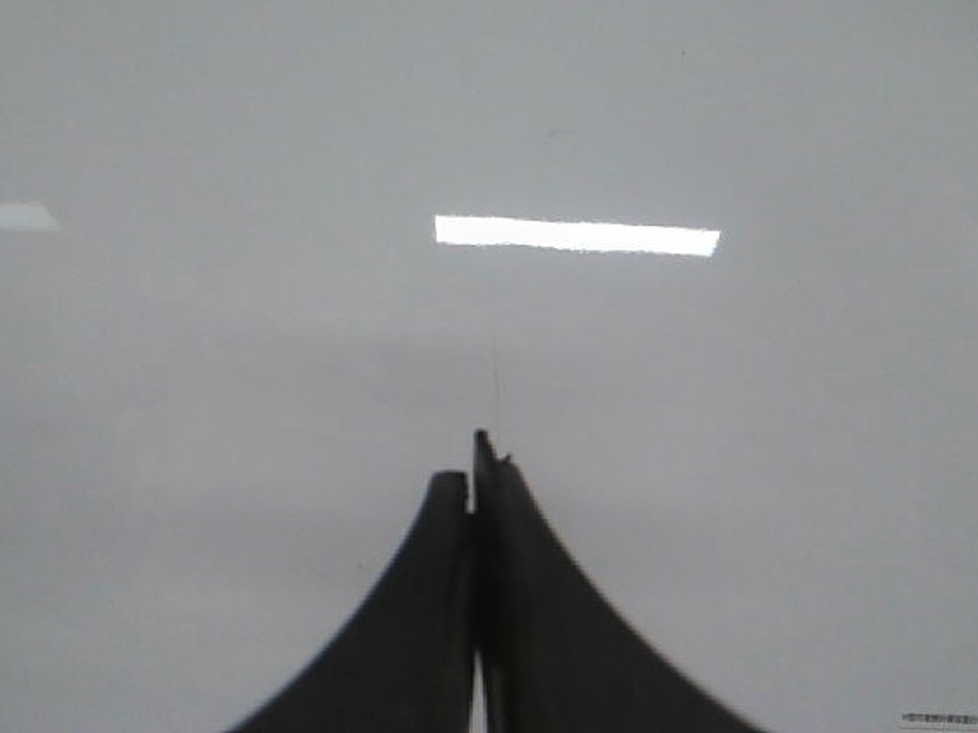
Q1. Straight-line distance, gripper fingertips to the bare board at (x=180, y=83) (millimeters)? A rough figure will do.
A1. ~256 mm.

